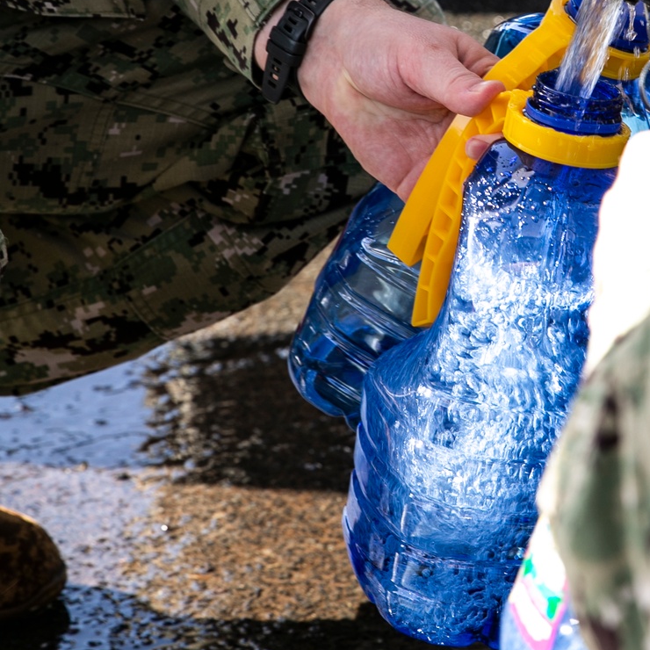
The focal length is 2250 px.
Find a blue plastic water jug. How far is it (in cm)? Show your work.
Position in the image: (486, 377)
Edge pixels: (403, 630), (601, 81)
Size in pixels = sqrt((601 - 403)^2 + (630 - 81)^2) = 584 px
Physical size: about 27.6 cm
Depth = focal length * physical size / size in pixels = 2250 * 27.6 / 584 = 106.3 cm
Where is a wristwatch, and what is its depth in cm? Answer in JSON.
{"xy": [302, 32], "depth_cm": 121.4}
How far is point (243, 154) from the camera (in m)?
1.397
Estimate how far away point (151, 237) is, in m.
1.395
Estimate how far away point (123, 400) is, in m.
1.627
